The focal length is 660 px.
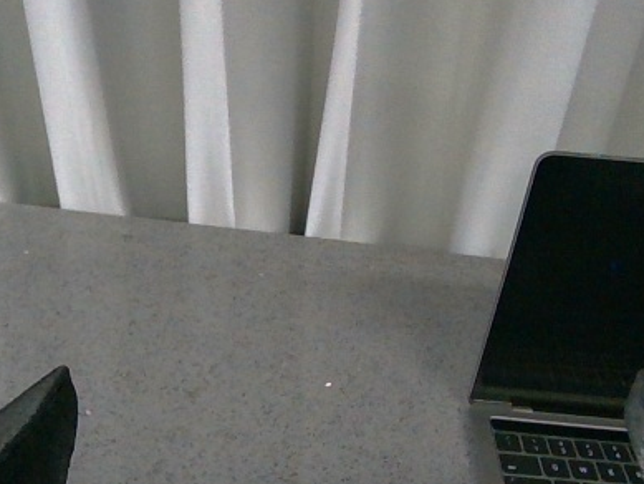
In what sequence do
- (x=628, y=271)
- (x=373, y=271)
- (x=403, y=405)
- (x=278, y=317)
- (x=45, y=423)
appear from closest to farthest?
(x=45, y=423)
(x=628, y=271)
(x=403, y=405)
(x=278, y=317)
(x=373, y=271)

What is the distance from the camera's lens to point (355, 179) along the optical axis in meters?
0.648

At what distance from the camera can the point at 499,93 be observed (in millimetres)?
613

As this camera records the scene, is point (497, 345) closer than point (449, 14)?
Yes

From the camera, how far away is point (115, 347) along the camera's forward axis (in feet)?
1.730

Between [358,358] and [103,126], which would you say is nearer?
[358,358]

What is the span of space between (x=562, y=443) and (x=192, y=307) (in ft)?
1.040

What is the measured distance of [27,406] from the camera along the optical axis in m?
0.083

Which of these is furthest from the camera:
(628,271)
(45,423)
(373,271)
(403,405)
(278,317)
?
(373,271)

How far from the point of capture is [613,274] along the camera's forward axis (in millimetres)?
433

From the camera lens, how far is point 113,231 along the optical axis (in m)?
0.687

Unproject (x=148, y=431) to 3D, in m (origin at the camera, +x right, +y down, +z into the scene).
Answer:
(-0.122, 0.133, 0.453)

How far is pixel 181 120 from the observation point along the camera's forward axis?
2.158 ft

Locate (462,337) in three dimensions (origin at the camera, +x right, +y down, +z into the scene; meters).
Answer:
(0.121, 0.083, 0.580)

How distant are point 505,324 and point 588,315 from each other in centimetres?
5.4

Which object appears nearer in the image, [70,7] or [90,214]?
[70,7]

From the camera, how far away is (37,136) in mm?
699

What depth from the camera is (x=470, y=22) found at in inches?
23.44

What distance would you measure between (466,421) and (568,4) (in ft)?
1.116

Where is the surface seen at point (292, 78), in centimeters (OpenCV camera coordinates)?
(-2.8, -15.2, 62.0)

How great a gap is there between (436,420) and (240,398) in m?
0.146

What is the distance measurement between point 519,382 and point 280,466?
185 mm

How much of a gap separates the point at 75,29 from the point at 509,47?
0.391 m
